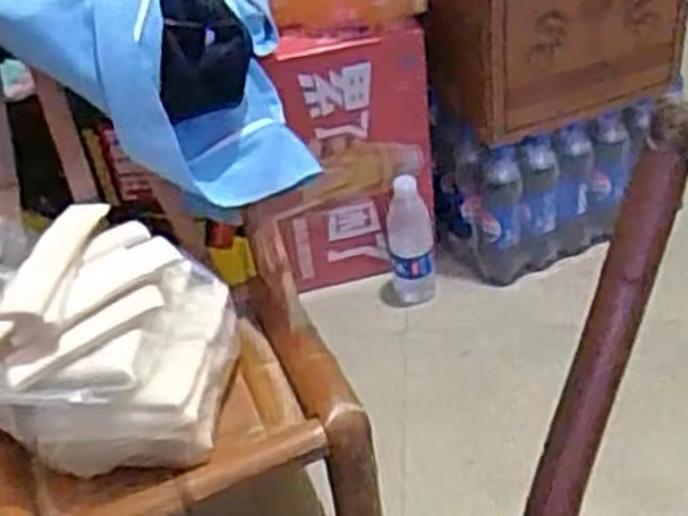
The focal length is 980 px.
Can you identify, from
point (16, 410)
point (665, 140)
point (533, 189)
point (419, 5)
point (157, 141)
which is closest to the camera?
point (665, 140)

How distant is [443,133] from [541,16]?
220 millimetres

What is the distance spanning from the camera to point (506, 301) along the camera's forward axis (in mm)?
1415

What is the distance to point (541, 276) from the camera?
1.434 m

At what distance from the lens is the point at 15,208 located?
1.028 metres

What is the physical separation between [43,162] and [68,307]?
0.671 meters

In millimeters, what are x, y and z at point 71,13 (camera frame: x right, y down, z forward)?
(-251, -226, 922)

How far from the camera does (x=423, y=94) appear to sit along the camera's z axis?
50.94 inches

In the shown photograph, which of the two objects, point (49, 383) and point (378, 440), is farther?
point (378, 440)

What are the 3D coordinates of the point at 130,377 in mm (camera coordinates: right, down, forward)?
(-189, 106, 890)

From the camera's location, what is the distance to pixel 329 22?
1.268 m

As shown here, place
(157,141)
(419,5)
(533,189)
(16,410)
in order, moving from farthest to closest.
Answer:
(533,189) → (419,5) → (157,141) → (16,410)

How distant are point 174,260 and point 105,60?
0.199 m

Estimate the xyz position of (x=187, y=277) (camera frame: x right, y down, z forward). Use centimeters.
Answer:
(-15.4, 1.9, 98.2)

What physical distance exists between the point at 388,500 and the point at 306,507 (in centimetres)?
25.3

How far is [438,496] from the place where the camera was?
47.37 inches

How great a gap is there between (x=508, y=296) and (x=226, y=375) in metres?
0.559

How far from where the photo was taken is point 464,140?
135.9cm

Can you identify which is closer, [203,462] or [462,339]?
[203,462]

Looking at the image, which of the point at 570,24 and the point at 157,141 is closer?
the point at 157,141

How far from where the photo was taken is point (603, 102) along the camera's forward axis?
1314mm

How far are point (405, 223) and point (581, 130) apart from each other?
0.912 feet

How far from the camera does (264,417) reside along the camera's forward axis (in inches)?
39.07
